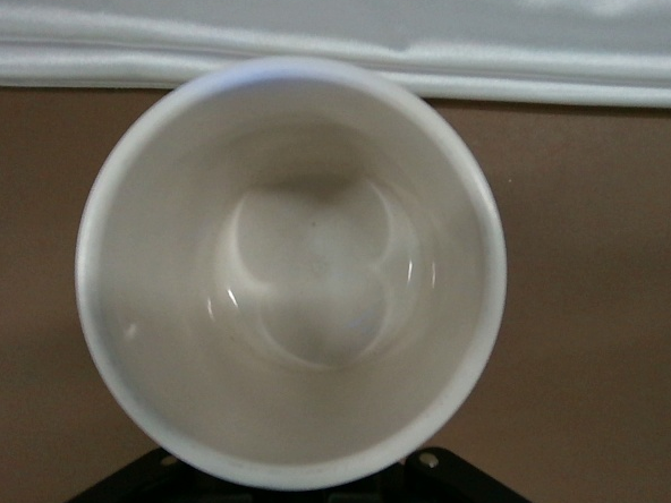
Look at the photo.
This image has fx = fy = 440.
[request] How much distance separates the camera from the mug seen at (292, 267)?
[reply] 16.6 centimeters
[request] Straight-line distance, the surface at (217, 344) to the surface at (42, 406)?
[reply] 17.7 centimeters
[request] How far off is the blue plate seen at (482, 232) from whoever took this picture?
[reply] no blue plate visible
